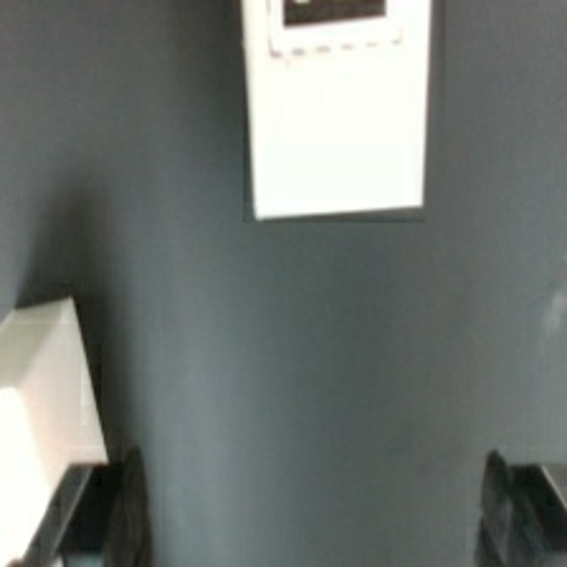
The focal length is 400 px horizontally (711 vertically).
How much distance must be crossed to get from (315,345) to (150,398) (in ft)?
0.189

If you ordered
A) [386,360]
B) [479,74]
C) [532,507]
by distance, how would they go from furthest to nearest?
[386,360] > [479,74] > [532,507]

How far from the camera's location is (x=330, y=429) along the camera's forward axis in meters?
0.140

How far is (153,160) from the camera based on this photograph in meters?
0.120

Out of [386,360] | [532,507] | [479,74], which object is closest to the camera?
[532,507]

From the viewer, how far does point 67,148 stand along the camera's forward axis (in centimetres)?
11.9

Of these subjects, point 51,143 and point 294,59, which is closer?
point 294,59

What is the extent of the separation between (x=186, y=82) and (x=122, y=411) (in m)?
0.068

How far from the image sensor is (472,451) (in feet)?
0.463

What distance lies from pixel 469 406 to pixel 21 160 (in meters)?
0.150

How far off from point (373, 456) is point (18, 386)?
110mm

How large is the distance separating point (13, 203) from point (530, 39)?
154mm

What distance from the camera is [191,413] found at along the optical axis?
0.457ft

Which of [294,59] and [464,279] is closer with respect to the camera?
[294,59]

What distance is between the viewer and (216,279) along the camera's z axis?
128 millimetres

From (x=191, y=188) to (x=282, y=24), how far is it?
0.172ft

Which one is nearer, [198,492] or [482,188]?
[482,188]

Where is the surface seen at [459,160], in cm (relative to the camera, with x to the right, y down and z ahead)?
(5.1, -2.0, 11.9)

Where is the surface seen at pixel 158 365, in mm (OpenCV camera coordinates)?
(-44, 16, 135)

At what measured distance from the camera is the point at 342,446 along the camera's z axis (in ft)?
0.464

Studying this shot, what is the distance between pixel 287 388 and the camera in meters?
0.137

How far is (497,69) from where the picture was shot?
0.372 feet

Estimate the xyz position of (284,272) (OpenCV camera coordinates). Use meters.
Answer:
(-0.001, -0.001, 0.127)
